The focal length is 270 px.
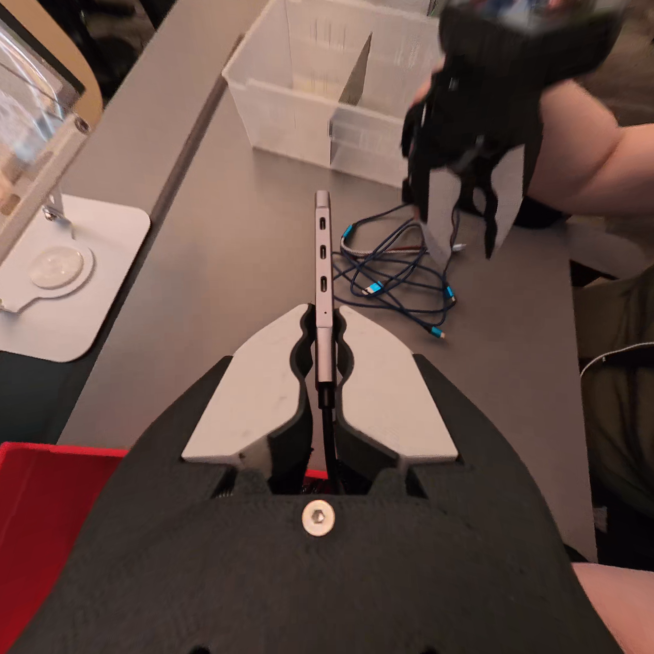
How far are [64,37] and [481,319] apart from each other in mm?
527

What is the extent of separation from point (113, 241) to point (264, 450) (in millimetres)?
441

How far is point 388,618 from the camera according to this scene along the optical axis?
39mm

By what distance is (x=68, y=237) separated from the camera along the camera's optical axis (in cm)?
37.1

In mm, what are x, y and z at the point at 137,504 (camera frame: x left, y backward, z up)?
(38, -55, -36)

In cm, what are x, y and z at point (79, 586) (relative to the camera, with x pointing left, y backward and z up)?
(4.1, -4.5, -4.3)

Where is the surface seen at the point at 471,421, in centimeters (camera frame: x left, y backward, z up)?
(-3.8, -7.2, -2.5)

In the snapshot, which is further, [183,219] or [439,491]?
[183,219]

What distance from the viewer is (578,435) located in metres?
0.314

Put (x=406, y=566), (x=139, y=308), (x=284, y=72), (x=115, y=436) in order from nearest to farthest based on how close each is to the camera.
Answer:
(x=406, y=566) < (x=115, y=436) < (x=139, y=308) < (x=284, y=72)

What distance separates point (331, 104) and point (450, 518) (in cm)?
41.8

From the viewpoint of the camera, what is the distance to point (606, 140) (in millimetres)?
317

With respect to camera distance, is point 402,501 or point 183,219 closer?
point 402,501

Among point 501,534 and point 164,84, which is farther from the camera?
point 164,84

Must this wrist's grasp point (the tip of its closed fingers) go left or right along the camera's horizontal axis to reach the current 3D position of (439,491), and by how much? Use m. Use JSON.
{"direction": "right", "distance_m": 0.024}

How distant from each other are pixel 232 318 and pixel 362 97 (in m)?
0.459

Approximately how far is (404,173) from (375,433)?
0.425 m

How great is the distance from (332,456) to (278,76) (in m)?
0.582

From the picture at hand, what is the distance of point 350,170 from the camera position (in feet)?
1.388

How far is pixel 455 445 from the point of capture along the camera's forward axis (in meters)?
0.066

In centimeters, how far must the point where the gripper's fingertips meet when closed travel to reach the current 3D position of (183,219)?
35.4

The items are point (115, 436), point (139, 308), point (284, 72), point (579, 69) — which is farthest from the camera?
point (284, 72)

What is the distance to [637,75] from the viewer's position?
1625 mm

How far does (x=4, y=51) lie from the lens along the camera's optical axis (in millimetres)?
221

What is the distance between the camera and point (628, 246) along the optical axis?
21.20 inches

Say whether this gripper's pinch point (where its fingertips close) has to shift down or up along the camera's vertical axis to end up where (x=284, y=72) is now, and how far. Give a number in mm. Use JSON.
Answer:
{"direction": "up", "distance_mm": 421}

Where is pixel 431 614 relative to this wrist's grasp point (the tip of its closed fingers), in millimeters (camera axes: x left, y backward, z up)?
(-15, 104, -51)
